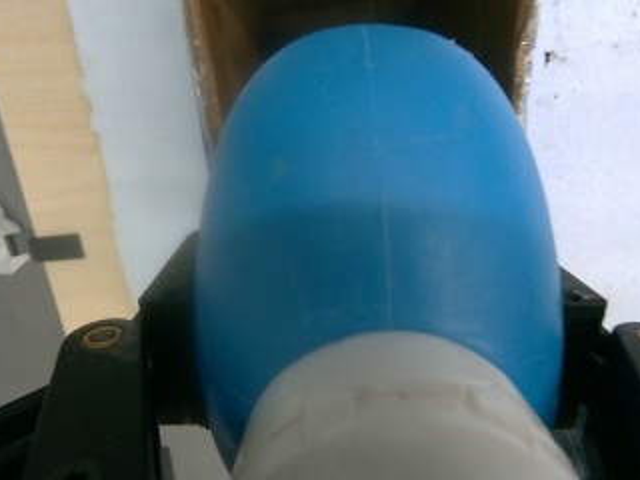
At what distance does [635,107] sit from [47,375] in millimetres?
1367

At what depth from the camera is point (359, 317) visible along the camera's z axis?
0.212ft

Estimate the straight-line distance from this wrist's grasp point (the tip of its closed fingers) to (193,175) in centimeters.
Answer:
22.8

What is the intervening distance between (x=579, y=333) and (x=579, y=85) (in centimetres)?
26.0

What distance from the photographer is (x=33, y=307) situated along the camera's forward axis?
109.0 cm

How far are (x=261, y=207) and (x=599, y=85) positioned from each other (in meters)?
0.295

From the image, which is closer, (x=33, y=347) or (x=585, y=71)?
(x=585, y=71)

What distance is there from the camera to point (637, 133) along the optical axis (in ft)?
0.945

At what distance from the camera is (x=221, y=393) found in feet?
0.235

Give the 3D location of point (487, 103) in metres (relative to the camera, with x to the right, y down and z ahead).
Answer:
(0.030, -0.025, 0.079)

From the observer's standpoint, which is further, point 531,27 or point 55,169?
point 55,169

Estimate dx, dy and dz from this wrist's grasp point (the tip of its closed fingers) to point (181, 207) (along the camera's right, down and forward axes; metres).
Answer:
(-0.109, -0.032, 0.206)

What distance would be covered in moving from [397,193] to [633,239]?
12.56 inches

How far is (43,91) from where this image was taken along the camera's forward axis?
0.306 m

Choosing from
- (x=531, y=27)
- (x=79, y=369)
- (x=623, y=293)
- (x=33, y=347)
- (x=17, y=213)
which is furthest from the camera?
(x=33, y=347)

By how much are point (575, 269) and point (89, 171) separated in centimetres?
36.8

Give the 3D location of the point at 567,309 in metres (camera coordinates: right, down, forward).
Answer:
(0.044, 0.012, 0.079)

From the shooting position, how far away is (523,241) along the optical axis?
73mm

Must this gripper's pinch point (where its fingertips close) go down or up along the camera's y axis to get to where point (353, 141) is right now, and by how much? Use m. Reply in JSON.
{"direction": "up", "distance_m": 0.024}

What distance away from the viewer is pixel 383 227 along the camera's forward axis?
67 millimetres

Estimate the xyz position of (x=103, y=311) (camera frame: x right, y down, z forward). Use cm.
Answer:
(-18.3, 6.0, 35.9)

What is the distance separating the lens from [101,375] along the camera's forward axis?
0.207 ft

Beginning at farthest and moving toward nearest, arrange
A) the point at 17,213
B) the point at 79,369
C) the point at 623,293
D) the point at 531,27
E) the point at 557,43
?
the point at 17,213 → the point at 623,293 → the point at 557,43 → the point at 531,27 → the point at 79,369

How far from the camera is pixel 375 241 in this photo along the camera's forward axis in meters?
0.067

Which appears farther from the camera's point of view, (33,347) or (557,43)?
(33,347)

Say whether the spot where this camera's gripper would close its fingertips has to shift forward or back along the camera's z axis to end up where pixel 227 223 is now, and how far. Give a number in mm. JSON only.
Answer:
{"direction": "back", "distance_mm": 39}
